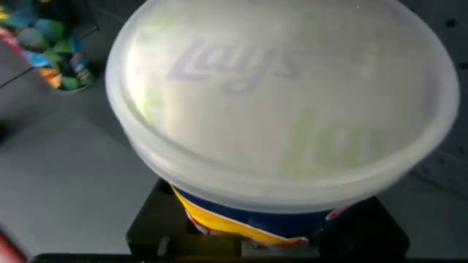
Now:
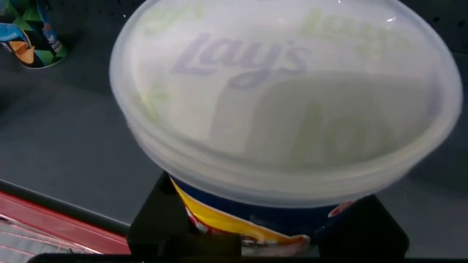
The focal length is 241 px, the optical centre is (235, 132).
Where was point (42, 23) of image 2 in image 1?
[72, 54]
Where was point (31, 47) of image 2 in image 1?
[59, 74]
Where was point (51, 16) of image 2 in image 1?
[95, 37]
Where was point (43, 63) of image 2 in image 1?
[68, 88]
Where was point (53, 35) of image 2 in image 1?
[81, 64]
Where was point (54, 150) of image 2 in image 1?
[43, 187]
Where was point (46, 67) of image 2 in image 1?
[71, 91]
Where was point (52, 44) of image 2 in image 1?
[78, 73]
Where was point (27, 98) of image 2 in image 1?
[43, 122]
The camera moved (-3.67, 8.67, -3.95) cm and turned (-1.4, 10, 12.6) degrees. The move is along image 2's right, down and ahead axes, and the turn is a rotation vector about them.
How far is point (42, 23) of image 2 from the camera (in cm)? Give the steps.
Match in image 1: (72, 54)
Lens distortion: small
With the camera's turn undone = (72, 54) rotated by (1.4, -10, -12.6) degrees = (-17, 83)
Shift in y = 83 - 23 = 60 px
Pixels from centre = 83 - 132 = -49 px
Depth = (focal length * move down - pixels from centre * move ahead) / shift = (241 * 8.67 - (-49) * (-3.95)) / 60 = (2089.47 - 193.55) / 60 = 1895.92 / 60 = 31.6 cm
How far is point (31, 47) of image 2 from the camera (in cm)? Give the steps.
Match in image 1: (59, 74)
Lens distortion: small
With the camera's turn undone = (59, 74) rotated by (1.4, -10, -12.6) degrees = (-28, 109)
Shift in y = 109 - 47 = 62 px
Pixels from centre = 109 - 132 = -23 px
Depth = (focal length * move down - pixels from centre * move ahead) / shift = (241 * 8.67 - (-23) * (-3.95)) / 62 = (2089.47 - 90.85) / 62 = 1998.62 / 62 = 32.2 cm
